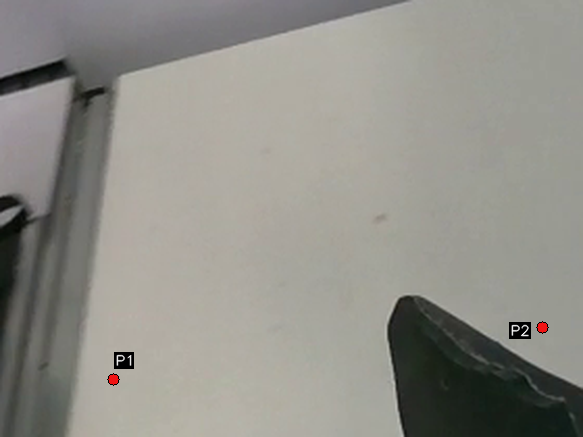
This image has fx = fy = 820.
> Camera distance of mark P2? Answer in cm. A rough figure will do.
47 centimeters from the camera.
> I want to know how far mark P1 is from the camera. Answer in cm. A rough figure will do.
Looks like 50 centimeters.
